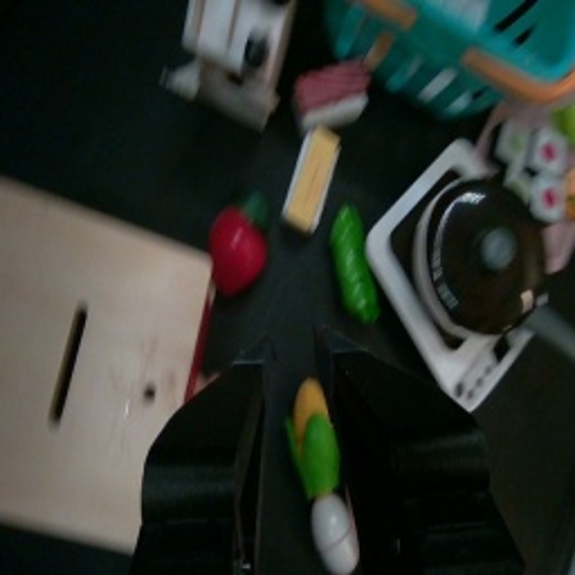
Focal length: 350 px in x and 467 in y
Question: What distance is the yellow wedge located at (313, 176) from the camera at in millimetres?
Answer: 334 mm.

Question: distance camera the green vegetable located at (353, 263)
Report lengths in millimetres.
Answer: 334 mm.

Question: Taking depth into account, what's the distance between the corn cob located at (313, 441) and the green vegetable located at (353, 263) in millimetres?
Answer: 127 mm.

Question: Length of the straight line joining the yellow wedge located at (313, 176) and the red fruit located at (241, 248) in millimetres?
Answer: 91 mm.

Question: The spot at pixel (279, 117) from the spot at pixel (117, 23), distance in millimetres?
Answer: 170 mm.

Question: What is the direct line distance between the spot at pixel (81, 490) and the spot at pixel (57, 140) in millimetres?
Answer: 245 mm.

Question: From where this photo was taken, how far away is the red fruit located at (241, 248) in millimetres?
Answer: 296 mm.

